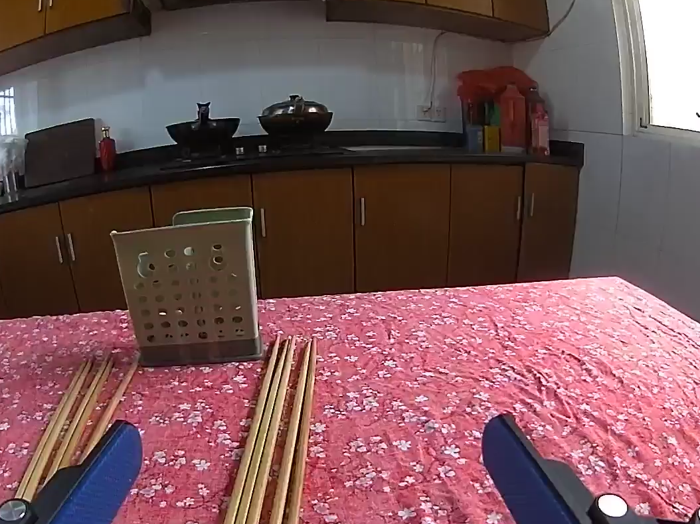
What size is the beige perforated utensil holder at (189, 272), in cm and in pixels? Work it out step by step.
Real span ≈ 15.5 cm
Edge pixels: (181, 212), (192, 363)
Span in pixels = √((192 - 181)² + (363 - 212)²) = 151 px
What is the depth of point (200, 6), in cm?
158.7
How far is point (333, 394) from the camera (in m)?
0.350
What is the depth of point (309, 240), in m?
1.560
